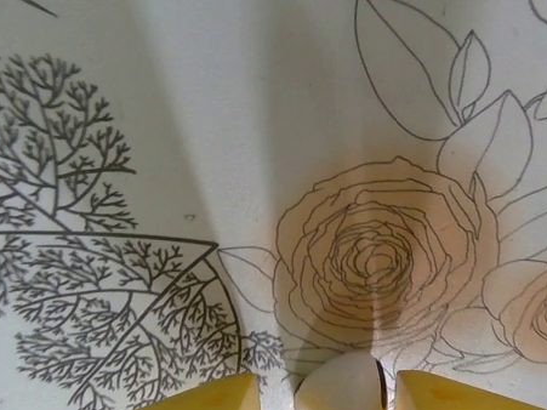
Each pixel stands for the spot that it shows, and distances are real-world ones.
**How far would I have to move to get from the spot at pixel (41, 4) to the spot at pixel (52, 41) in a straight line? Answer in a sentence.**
It comes to 0.005 m.

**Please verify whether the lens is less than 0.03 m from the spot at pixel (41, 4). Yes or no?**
no

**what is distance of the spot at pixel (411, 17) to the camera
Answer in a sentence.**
Its depth is about 0.066 m.

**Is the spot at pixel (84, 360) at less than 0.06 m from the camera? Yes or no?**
no

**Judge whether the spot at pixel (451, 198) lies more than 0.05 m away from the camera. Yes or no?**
yes

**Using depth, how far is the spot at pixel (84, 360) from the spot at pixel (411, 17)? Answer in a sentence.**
I'd say 0.083 m.

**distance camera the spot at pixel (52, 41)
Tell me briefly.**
Approximately 0.068 m.

